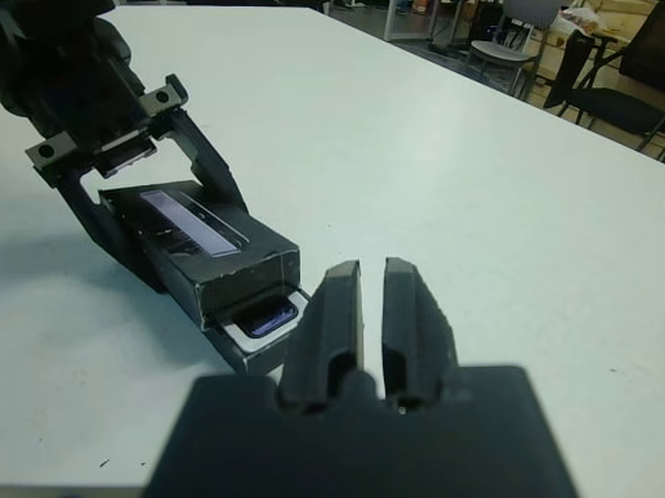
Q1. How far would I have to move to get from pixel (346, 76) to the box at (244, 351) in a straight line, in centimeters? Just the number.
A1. 44.8

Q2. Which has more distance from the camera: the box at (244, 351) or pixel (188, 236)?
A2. pixel (188, 236)

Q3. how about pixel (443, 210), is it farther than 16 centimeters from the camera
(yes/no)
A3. yes

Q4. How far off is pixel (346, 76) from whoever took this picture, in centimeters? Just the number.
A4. 52.3

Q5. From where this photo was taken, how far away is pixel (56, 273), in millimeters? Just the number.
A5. 219

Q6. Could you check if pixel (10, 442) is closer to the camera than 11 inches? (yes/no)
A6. yes

